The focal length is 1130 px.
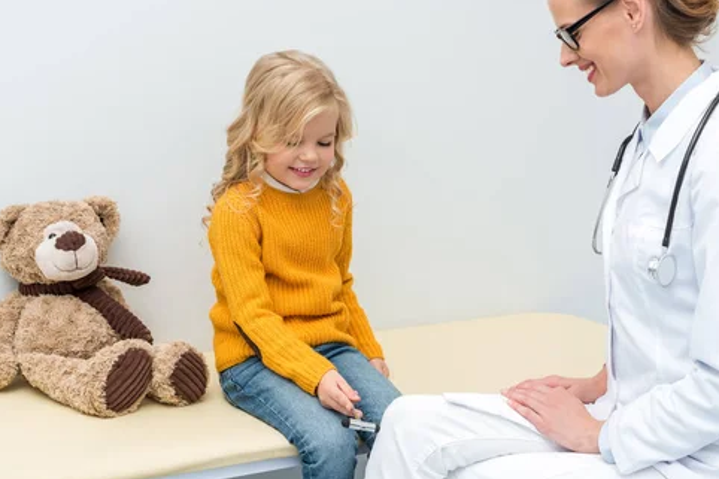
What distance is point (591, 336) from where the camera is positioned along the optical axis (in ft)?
8.49

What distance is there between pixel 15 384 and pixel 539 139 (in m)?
1.35

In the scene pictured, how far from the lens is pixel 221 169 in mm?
2359

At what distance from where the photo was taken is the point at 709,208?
145 cm

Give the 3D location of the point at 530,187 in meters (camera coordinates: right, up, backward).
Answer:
(0.42, 0.13, -2.75)

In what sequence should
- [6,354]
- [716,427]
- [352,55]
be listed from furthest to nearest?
[352,55] > [6,354] > [716,427]

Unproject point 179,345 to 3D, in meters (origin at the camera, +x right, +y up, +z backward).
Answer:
(-0.33, -0.19, -2.07)

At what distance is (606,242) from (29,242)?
42.7 inches

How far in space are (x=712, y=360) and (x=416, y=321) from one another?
4.20 ft

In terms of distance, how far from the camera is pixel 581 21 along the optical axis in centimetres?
162

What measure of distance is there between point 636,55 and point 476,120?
1047 mm

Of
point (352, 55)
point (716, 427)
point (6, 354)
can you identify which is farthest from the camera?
point (352, 55)

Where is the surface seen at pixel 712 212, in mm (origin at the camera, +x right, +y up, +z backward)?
(452, 34, -1447)

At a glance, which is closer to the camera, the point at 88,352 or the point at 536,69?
the point at 88,352

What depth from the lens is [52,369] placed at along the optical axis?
80.7 inches

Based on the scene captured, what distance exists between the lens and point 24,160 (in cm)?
218

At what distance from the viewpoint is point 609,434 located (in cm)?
157

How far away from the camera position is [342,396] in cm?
192

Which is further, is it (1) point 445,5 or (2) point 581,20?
(1) point 445,5

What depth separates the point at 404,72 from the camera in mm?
2537

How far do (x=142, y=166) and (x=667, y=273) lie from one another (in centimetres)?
117

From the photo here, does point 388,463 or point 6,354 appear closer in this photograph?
point 388,463

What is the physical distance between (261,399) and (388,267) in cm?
71
